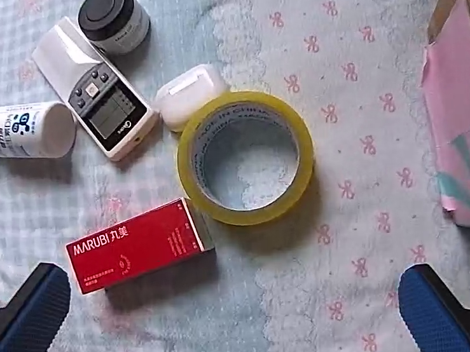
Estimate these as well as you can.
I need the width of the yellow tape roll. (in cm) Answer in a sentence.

That'd be about 9.5 centimeters.

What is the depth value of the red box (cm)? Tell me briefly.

Somewhere near 26.7 centimeters.

